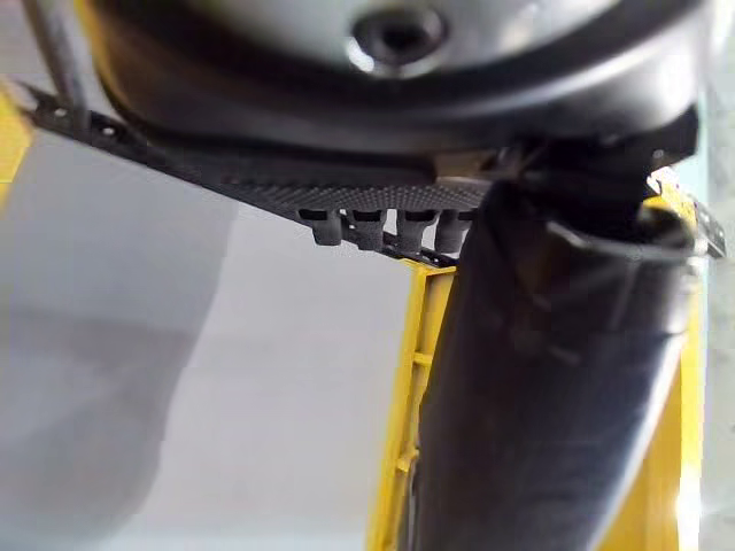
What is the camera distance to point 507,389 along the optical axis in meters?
0.047

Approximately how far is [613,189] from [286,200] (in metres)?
0.063

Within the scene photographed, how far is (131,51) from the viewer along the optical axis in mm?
36

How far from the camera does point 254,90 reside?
0.129 ft

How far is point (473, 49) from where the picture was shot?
3.8 cm

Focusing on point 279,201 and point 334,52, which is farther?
point 279,201

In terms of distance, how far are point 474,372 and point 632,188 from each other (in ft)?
0.101

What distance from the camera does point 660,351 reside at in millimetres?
40

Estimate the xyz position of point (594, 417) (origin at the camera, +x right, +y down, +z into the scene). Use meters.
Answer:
(0.027, 0.016, 0.045)

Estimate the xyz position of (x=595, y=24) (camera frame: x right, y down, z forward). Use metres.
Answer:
(0.021, -0.027, 0.034)

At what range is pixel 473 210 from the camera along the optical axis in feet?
0.231

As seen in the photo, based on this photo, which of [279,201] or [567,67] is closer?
[567,67]

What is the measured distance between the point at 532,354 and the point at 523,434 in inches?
0.51

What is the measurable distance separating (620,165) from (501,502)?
0.052 meters

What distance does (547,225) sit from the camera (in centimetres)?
4.2

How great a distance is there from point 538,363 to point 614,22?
0.038 m

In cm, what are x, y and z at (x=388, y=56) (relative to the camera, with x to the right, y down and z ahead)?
(0.0, -2.8, 3.9)

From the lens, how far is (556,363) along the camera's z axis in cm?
4.5

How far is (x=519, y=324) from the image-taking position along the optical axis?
44mm

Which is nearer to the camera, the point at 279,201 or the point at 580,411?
the point at 580,411
